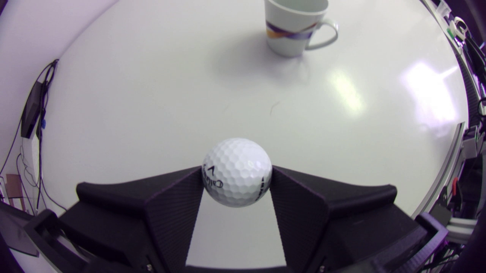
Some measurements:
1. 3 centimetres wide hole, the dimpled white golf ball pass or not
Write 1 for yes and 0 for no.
0
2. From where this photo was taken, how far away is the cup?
Roughly 16.4 centimetres.
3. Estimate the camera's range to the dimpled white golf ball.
Maybe 10.7 centimetres.
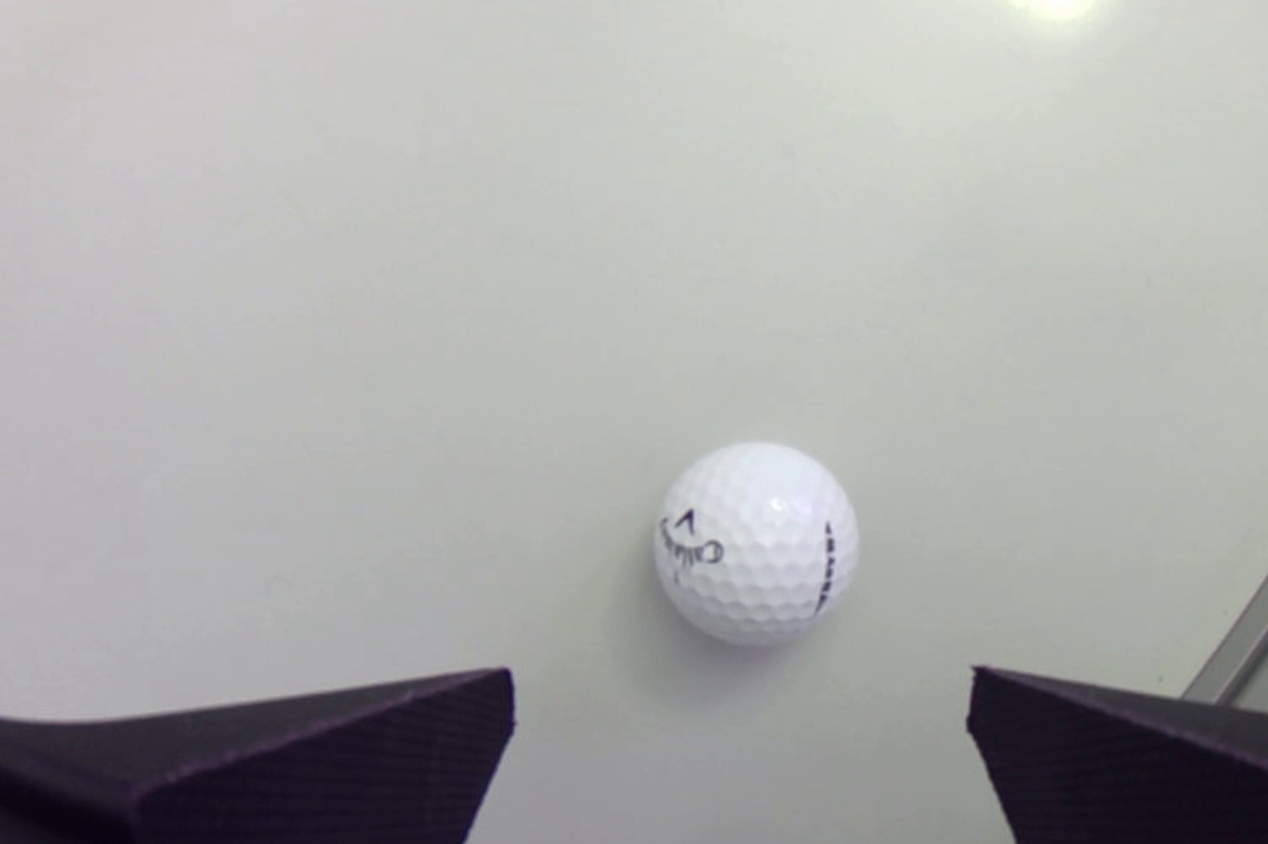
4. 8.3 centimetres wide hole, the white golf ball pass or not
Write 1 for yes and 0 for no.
1
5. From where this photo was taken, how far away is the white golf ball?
Roughly 14.3 centimetres.
